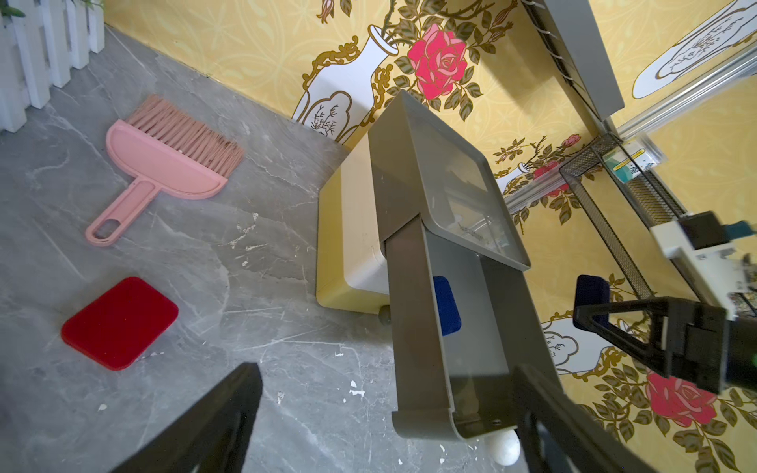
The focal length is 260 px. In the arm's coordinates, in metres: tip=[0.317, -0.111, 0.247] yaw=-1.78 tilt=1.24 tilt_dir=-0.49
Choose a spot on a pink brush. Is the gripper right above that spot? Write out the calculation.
Pink brush: at (179, 160)
Where the gripper would land: (214, 425)
Gap right in the picture ≈ -0.132 m
Gap up in the picture ≈ 0.249 m
Picture right, in the arm's axes = (cos(yaw), sin(yaw)) = (cos(-1.78), sin(-1.78)) = (-0.208, -0.978)
Picture up, in the arm's axes = (-sin(yaw), cos(yaw)) = (0.978, -0.208)
Move = gap right × picture right + gap up × picture up = -0.132 × (-0.208, -0.978) + 0.249 × (0.978, -0.208) = (0.271, 0.077) m
Goal = tip + move = (0.317, -0.111) + (0.271, 0.077) = (0.588, -0.034) m
Length of the move = √(0.271² + 0.077²) = 0.282 m
Lined up (within 0.02 m)? 0.282 ≥ 0.02, so no
